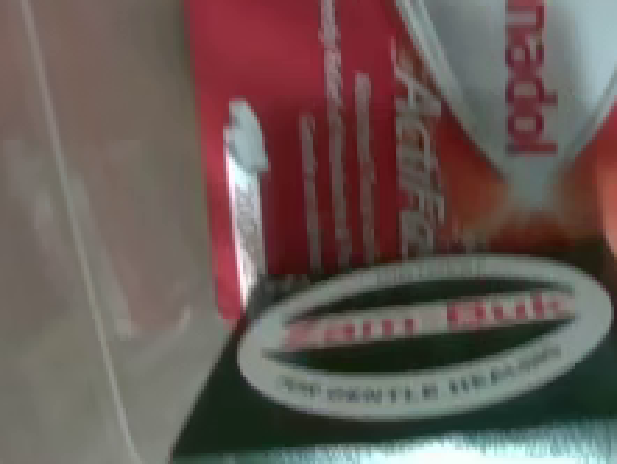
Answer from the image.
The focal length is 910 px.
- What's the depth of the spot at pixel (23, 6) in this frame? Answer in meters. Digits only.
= 0.20
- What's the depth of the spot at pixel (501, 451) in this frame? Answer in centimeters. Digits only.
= 11
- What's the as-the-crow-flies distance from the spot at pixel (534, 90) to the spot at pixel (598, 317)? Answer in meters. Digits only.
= 0.05
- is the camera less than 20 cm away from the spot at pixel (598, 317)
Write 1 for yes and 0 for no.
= 1
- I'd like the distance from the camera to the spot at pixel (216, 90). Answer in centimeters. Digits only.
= 17
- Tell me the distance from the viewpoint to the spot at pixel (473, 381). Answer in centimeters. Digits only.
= 12
